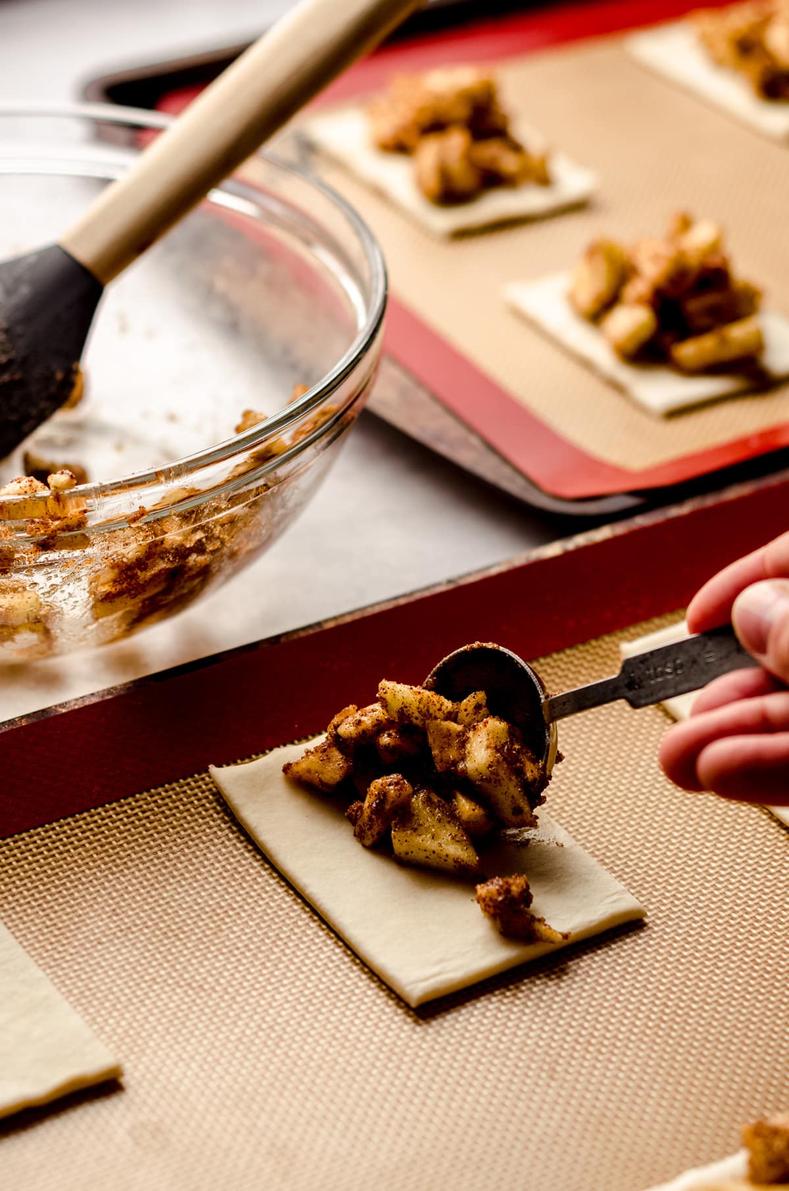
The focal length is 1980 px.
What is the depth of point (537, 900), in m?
0.44
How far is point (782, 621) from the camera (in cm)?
40.0
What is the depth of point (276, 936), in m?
0.44
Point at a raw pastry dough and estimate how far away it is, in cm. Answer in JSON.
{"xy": [415, 902], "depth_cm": 43.8}
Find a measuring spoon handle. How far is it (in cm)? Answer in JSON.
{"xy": [659, 674], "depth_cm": 43.1}
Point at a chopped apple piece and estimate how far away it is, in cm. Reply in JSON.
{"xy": [501, 770], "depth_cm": 43.7}
